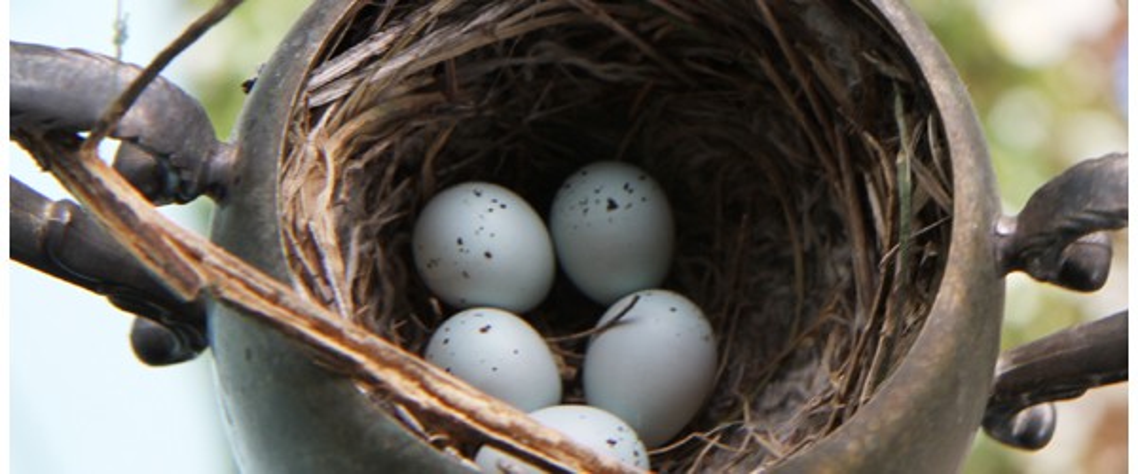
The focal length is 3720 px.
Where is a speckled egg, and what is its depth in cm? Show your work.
Position in the image: (651, 363)
Edge pixels: (645, 444), (659, 291)
Span in pixels = √((659 − 645)² + (444 − 291)²) = 154 px
True span ≈ 1.8 cm
Depth = focal length × true span / span in pixels = 3720 × 1.8 / 154 = 43.5 cm
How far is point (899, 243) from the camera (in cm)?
39.2
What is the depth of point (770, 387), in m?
0.429
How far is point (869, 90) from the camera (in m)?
0.401
